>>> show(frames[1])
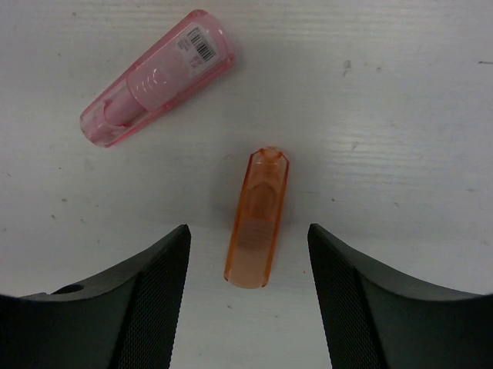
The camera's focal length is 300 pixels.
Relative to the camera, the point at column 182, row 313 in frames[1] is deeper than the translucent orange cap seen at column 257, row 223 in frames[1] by 4.7 cm.
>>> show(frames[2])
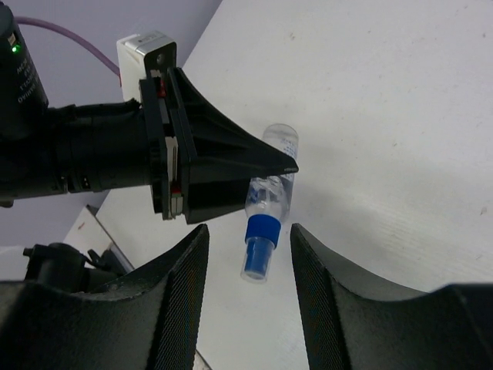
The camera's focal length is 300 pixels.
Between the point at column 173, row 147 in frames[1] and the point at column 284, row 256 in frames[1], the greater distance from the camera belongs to the point at column 284, row 256 in frames[1].
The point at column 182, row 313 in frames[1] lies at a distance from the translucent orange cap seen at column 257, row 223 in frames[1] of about 9.7 cm.
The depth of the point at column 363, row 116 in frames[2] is 34.8 cm.
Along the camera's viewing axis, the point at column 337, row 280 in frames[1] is 10.3 cm out.
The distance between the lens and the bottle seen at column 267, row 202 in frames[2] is 21.2 cm.
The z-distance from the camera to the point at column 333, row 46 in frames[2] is 42.5 cm.
